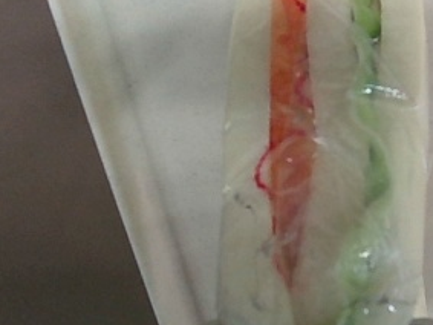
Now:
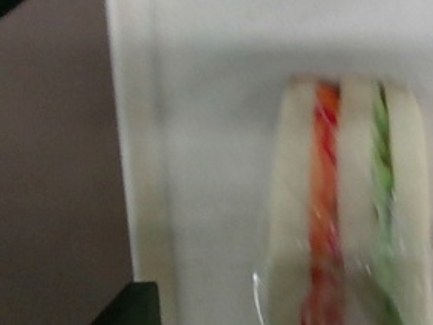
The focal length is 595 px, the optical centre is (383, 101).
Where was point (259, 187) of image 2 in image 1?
[220, 64]
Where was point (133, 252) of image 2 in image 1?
[104, 163]
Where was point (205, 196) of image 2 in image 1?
[166, 86]
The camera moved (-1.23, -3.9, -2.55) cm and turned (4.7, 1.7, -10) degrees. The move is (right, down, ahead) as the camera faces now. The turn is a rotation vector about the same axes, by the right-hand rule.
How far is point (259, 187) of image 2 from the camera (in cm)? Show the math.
Match in image 1: (220, 64)
Lens distortion: small
With the camera's turn undone = (220, 64) rotated by (-4.7, -1.7, 10) degrees = (206, 83)
Parallax in y = 83 − 187 = -104 px
Pixels from centre = 83 − 101 = -18 px
Depth = (focal length × move down − pixels from centre × move ahead) / parallax = (595 × (-3.9) − (-18) × (-2.55)) / (-104) = (-2320.5 − 45.9) / (-104) = -2366.4 / (-104) = 22.8 cm
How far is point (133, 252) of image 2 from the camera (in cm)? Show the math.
Match in image 1: (104, 163)
Lens distortion: small
With the camera's turn undone = (104, 163) rotated by (-4.7, -1.7, 10) degrees = (69, 161)
Parallax in y = 161 − 252 = -91 px
Pixels from centre = 161 − 101 = 60 px
Depth = (focal length × move down − pixels from centre × move ahead) / parallax = (595 × (-3.9) − 60 × (-2.55)) / (-91) = (-2320.5 − (-153)) / (-91) = -2167.5 / (-91) = 23.8 cm
